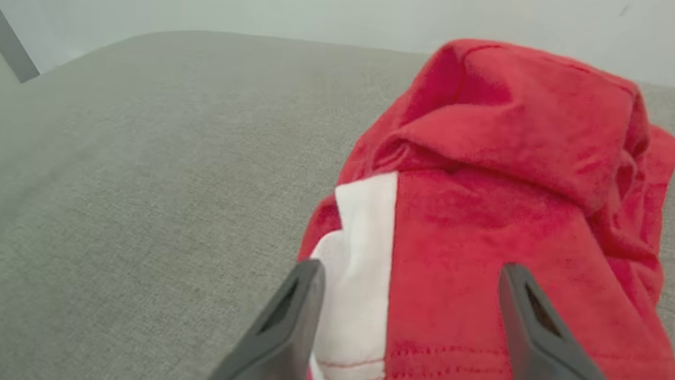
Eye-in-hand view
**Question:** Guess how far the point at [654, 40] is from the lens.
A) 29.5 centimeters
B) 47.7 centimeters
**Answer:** B

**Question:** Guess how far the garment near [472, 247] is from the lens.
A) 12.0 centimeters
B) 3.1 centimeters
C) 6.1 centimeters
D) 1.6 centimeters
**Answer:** A

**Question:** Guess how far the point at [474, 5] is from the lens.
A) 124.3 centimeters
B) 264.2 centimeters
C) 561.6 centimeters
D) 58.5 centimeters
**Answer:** D

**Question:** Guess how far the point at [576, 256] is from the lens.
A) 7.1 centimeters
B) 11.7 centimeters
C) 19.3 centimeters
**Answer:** B

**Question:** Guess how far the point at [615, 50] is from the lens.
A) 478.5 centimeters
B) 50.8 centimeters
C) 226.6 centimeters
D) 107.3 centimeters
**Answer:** B

